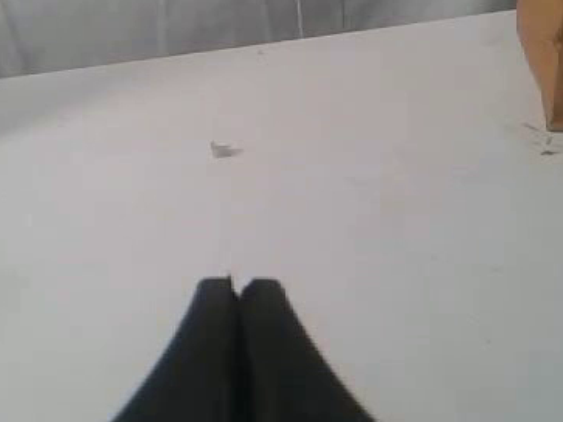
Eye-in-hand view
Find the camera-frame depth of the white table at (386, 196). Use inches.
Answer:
20.8 inches
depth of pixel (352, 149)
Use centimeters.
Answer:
57.9 centimeters
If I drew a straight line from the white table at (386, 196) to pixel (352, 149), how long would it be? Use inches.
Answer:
2.5 inches
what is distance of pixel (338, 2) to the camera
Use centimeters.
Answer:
81.6 centimeters
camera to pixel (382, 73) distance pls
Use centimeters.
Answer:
67.2 centimeters
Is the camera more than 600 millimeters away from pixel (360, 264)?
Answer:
no
